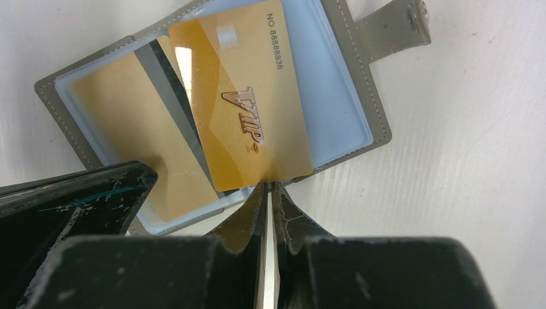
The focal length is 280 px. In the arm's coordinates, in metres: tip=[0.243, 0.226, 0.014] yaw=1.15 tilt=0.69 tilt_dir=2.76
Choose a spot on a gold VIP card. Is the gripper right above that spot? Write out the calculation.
Gold VIP card: at (244, 116)
Spot straight below the gripper: (269, 181)
Error right in the image: about -0.011 m
Error up in the image: about 0.038 m
Image right, in the arm's axes = (cos(yaw), sin(yaw)) = (cos(1.15), sin(1.15)) = (0.408, 0.913)
Image up, in the arm's axes = (-sin(yaw), cos(yaw)) = (-0.913, 0.408)
Move = error right * image right + error up * image up = -0.011 * (0.408, 0.913) + 0.038 * (-0.913, 0.408) = (-0.039, 0.005) m
New position = tip + move = (0.243, 0.226) + (-0.039, 0.005) = (0.204, 0.231) m
Length of the move = sqrt((-0.039)^2 + 0.005^2) = 0.039 m
Lined up (within 0.02 m)? 0.039 >= 0.02, so no
